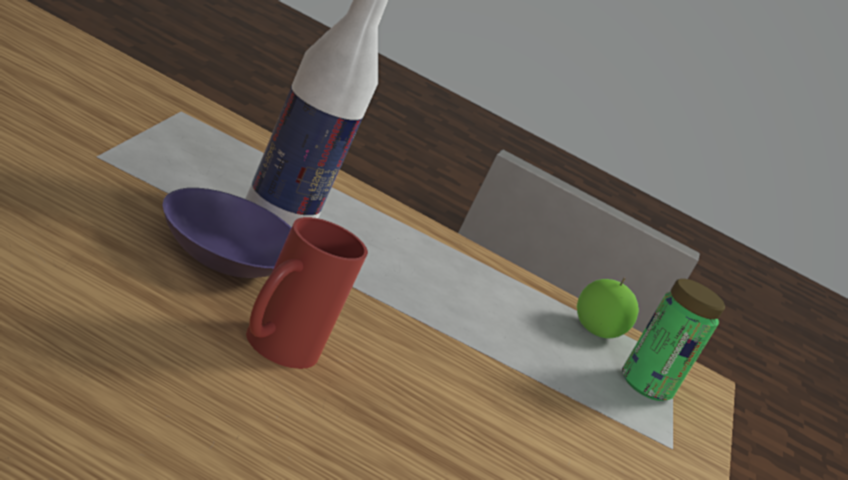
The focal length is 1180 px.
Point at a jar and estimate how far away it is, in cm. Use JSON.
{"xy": [673, 340], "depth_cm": 121.6}
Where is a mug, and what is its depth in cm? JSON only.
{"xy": [305, 292], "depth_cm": 96.5}
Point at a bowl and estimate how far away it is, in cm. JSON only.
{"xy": [226, 231], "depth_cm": 115.4}
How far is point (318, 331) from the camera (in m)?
0.99
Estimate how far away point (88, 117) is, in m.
1.27
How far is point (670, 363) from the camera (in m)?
1.22
